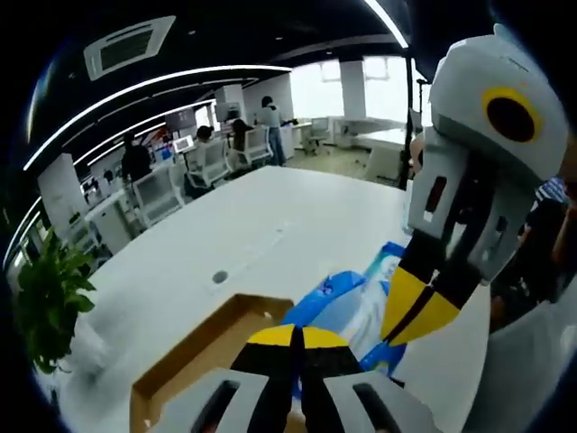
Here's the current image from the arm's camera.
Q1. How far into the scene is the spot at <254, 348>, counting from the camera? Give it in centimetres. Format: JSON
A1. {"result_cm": 7}

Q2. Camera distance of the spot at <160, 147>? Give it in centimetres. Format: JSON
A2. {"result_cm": 426}

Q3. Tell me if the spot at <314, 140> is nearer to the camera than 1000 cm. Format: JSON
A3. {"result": true}

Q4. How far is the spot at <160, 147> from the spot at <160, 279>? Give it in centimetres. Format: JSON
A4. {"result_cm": 613}

